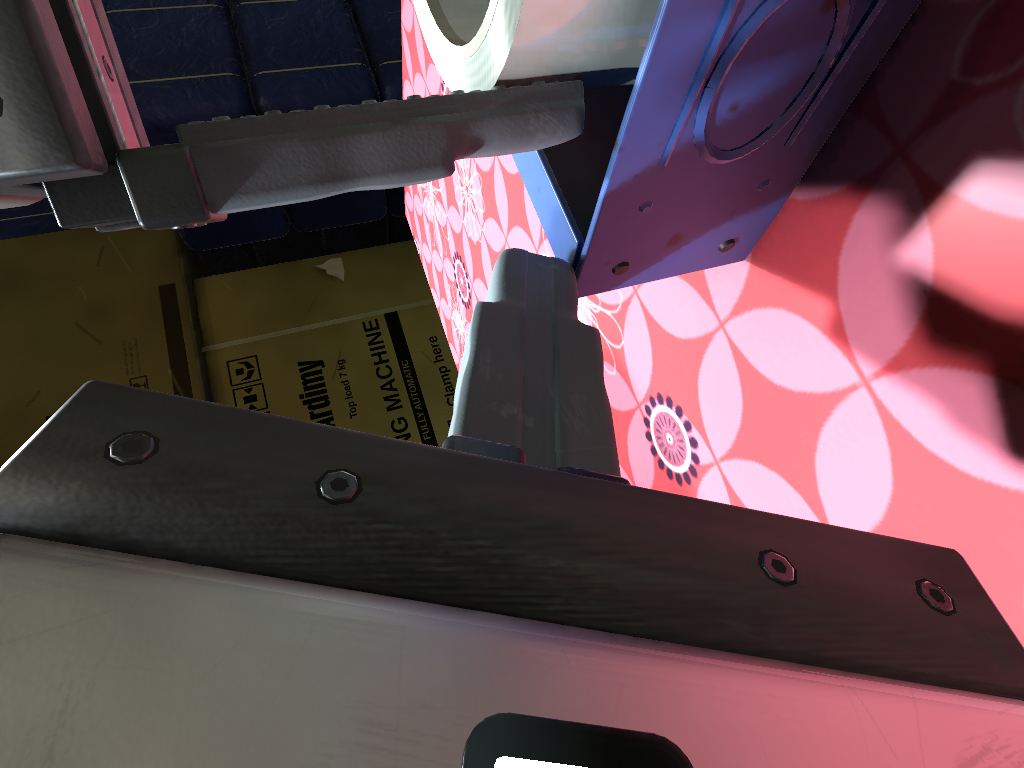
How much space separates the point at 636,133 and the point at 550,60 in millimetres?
21

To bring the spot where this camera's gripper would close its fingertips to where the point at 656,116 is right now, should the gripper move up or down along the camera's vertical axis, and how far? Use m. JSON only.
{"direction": "up", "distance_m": 0.024}

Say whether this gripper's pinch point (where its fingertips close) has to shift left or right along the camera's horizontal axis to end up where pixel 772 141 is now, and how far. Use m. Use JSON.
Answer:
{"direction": "right", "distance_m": 0.052}

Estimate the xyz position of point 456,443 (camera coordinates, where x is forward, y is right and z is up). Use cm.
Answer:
(8.1, -0.8, -0.9)

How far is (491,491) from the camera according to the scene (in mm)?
64

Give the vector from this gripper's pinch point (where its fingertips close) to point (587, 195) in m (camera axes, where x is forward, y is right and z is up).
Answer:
(0.008, 0.017, 0.027)

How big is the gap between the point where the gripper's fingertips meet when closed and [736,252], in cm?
6.0

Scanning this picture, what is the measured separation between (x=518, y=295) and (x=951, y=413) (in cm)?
9.4

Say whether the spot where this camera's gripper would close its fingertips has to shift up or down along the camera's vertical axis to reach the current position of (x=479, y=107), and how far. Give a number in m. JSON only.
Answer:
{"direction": "up", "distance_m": 0.027}

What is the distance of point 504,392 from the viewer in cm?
9.7

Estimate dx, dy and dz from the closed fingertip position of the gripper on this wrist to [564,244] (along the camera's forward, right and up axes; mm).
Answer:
(-6, 9, 10)

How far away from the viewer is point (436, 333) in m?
1.34

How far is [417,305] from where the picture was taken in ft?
4.45

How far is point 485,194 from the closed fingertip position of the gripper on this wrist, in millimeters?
252

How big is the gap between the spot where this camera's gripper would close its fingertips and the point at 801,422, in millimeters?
86

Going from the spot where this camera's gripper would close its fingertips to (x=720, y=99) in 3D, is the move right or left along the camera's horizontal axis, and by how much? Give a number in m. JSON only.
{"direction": "right", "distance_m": 0.035}

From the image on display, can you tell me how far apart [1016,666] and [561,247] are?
0.12 m

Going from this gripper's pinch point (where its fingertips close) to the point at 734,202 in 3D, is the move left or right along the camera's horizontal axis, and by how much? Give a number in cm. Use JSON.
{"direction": "right", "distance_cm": 5.0}

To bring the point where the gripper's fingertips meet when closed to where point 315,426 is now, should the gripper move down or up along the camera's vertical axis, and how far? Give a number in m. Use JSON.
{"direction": "down", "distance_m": 0.031}

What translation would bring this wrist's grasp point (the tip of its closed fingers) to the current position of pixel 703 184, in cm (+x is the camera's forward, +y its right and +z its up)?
(-2.3, 3.9, 1.9)
